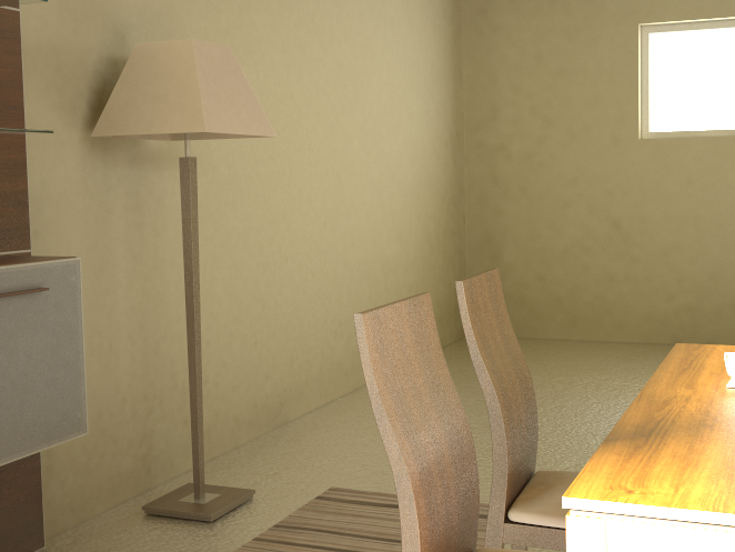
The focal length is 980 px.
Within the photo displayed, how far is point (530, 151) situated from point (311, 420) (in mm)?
3243

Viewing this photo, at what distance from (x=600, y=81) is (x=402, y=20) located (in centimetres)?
169

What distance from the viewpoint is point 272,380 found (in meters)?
5.05

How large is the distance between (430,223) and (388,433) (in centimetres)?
534

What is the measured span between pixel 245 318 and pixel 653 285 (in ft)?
12.0

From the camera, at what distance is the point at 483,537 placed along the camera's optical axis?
3.47 m

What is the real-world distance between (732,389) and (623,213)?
534 centimetres

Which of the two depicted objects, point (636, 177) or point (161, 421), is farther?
point (636, 177)

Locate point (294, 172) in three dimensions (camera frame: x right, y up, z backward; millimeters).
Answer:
(-382, 546, -5216)

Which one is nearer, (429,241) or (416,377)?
(416,377)

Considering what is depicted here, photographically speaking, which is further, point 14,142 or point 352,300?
point 352,300

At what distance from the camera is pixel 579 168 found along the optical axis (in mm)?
7388

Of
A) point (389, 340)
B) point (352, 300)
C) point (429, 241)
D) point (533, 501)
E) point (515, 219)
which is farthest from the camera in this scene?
point (515, 219)

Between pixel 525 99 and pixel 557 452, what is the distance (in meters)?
3.73

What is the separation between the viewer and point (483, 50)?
7606 millimetres

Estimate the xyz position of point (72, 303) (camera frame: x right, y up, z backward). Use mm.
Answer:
(-916, -85, -3125)

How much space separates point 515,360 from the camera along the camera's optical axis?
2.56 meters

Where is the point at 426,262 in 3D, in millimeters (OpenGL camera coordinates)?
(426, 96, -7029)

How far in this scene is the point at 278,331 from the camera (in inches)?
200

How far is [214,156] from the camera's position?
4523 mm

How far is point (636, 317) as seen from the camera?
7321 millimetres

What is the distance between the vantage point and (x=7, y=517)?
11.1 ft

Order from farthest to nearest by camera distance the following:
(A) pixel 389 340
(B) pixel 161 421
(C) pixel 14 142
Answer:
(B) pixel 161 421 > (C) pixel 14 142 > (A) pixel 389 340
